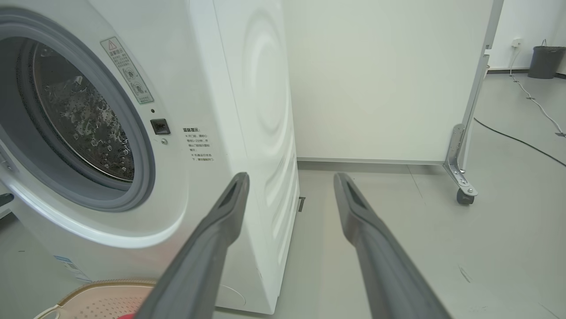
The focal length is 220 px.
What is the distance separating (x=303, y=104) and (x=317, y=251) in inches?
21.09

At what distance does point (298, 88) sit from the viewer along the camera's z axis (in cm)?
80.9

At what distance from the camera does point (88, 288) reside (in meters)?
0.45

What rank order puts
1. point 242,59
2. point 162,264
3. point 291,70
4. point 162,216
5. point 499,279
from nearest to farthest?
1. point 242,59
2. point 162,216
3. point 162,264
4. point 499,279
5. point 291,70

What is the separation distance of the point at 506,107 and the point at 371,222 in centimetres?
228.1

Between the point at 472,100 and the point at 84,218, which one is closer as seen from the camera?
the point at 84,218

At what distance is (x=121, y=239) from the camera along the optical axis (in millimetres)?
436

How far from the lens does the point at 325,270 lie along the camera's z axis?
1.942 ft

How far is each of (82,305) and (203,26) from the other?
1.990ft

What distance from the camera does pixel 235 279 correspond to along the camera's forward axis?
42.3cm

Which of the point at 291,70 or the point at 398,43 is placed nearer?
the point at 398,43

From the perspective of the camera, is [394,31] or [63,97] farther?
[394,31]

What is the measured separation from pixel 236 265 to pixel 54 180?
0.40m

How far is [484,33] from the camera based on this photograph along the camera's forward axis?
603 mm

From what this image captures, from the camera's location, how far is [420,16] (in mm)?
618

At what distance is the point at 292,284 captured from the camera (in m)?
0.57

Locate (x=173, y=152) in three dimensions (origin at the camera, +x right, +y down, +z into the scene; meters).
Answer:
(-0.148, -0.033, 0.302)

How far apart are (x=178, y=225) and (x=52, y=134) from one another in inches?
14.43

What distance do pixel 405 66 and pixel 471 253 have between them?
59.4 cm

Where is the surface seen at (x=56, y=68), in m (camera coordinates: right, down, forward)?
(-0.451, -0.218, 0.420)

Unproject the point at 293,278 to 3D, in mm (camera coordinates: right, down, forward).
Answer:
(37, 275, 584)

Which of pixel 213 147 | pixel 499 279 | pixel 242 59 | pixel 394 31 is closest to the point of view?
pixel 213 147

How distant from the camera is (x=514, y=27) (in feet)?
7.80
